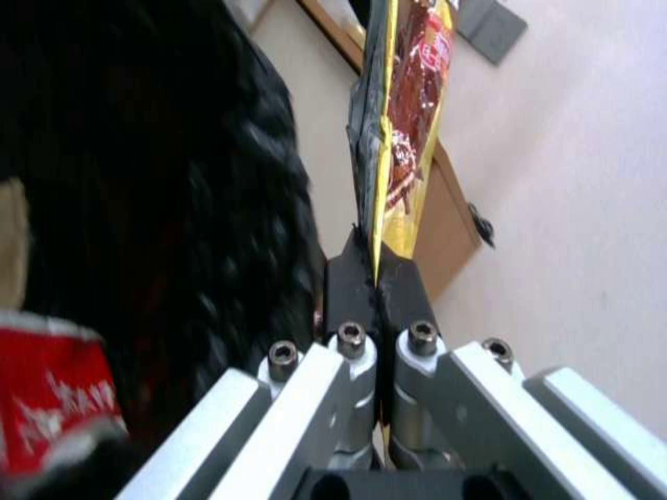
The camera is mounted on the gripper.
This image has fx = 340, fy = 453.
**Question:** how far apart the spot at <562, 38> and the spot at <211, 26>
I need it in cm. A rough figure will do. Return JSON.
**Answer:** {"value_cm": 79}

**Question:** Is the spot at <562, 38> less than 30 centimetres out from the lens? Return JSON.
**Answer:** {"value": false}

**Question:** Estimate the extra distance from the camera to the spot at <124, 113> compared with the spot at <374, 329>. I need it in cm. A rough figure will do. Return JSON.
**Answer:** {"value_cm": 12}

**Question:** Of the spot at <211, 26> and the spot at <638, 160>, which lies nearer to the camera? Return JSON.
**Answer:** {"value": "spot at <211, 26>"}

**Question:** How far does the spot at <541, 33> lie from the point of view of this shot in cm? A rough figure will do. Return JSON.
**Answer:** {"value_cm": 73}

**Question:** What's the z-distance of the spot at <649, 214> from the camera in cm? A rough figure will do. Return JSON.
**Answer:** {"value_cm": 58}

